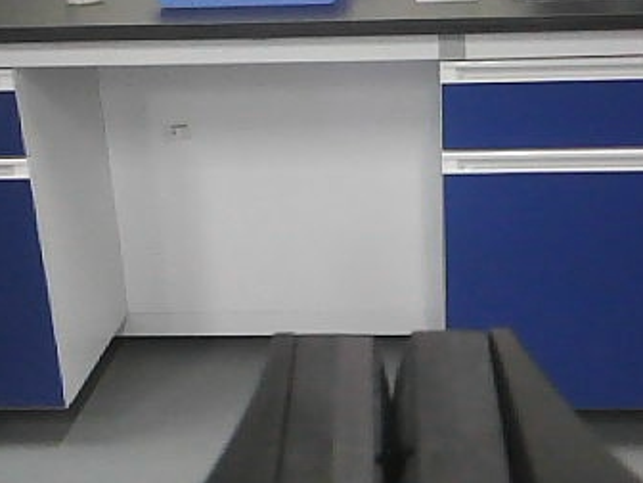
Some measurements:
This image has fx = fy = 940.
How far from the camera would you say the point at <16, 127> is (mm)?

The point at <16, 127> sits about 1539 mm away.

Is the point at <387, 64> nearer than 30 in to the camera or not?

No

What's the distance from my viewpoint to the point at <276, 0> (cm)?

It's roughly 150.4 cm from the lens.

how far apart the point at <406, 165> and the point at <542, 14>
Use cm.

roughly 56.2 cm

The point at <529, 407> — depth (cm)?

Estimated at 9.7 cm.

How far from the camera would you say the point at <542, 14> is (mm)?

It's 1351 mm away.

